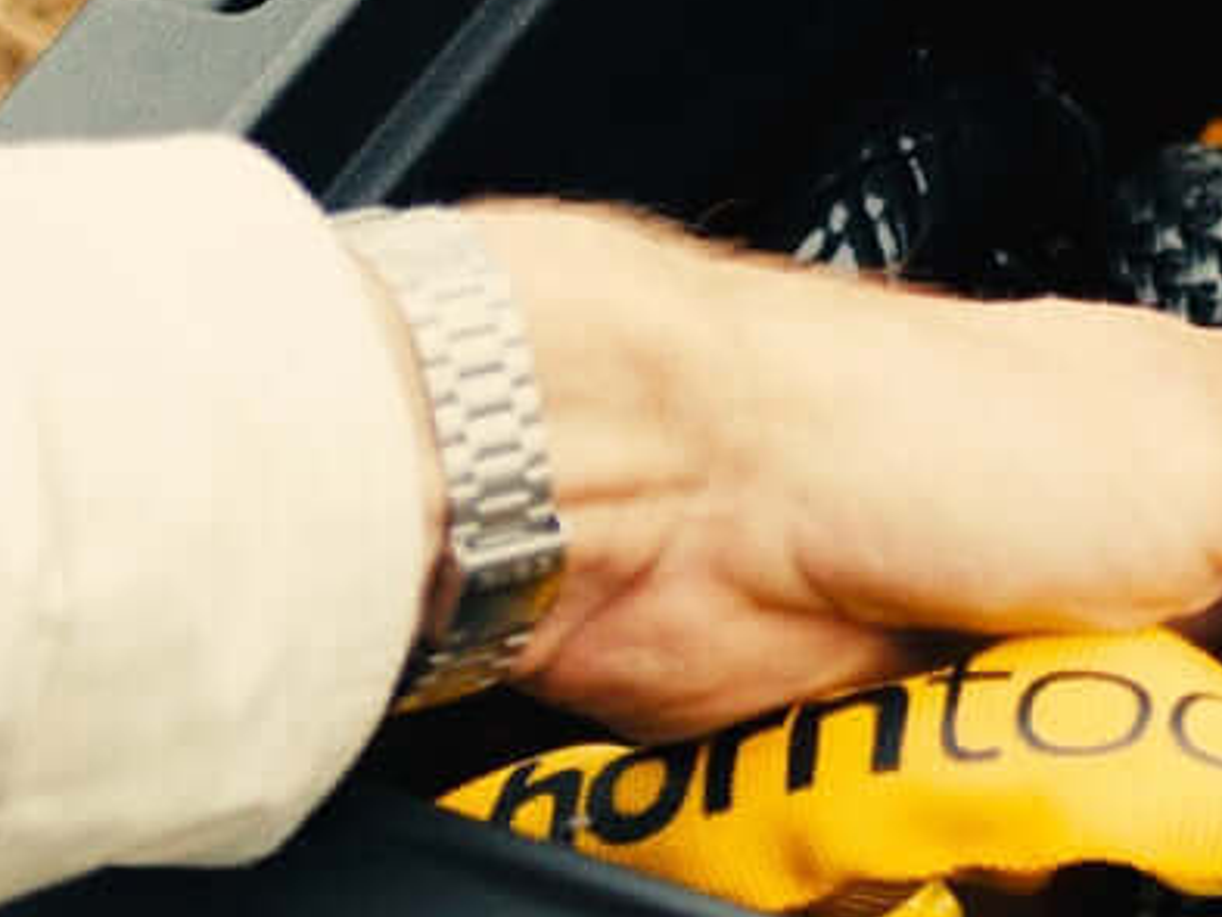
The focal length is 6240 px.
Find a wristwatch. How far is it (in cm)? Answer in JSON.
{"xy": [467, 449], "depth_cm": 76.3}
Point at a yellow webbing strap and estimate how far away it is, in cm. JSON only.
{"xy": [1133, 803], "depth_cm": 78.3}
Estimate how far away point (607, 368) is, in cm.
79.0
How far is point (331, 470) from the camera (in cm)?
73.9
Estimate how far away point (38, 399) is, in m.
0.718
